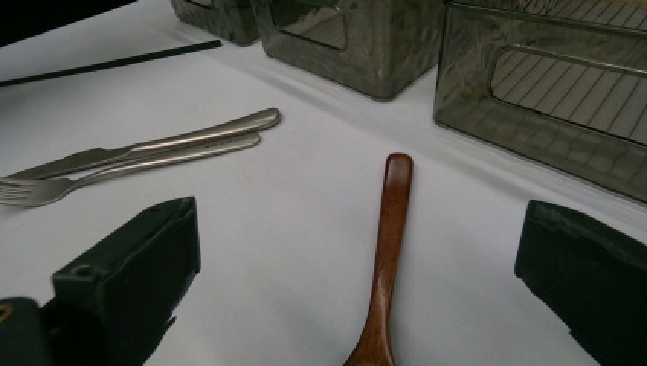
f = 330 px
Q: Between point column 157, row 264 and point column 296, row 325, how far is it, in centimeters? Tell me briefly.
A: About 8.8 cm, straight-line.
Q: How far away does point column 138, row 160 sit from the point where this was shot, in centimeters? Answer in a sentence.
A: I'd estimate 23.1 cm.
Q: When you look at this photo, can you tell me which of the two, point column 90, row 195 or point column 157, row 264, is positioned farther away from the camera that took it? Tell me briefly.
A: point column 90, row 195
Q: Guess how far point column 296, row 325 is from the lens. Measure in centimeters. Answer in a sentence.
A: The camera is 14.2 cm from point column 296, row 325.
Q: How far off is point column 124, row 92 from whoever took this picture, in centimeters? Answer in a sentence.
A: The camera is 31.0 cm from point column 124, row 92.
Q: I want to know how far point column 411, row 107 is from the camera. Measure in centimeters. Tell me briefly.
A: 23.4 cm, roughly.
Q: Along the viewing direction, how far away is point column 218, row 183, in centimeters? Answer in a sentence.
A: Its depth is about 20.9 cm.
